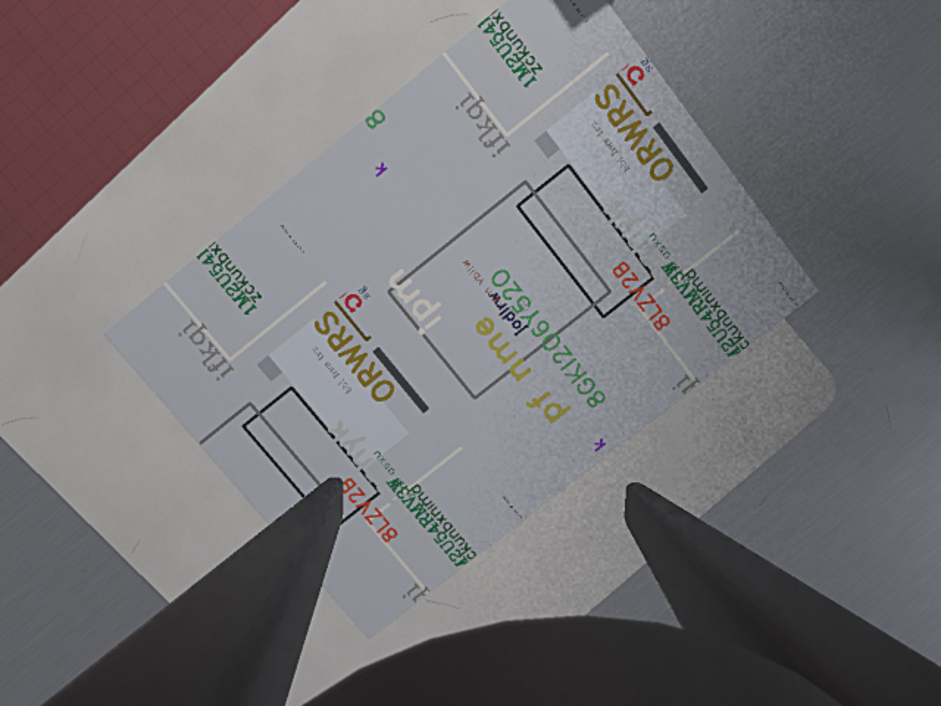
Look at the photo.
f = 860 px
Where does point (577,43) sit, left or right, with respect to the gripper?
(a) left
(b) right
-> b
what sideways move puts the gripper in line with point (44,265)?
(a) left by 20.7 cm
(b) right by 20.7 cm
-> a
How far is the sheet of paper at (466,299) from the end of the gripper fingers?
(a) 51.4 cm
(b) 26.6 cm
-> b
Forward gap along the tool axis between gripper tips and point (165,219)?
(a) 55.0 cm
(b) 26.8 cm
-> b
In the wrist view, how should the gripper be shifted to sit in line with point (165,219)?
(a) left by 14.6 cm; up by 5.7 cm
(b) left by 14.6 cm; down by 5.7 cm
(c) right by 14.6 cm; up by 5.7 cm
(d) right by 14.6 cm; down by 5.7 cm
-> a
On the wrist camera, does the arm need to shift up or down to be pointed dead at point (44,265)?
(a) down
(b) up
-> b
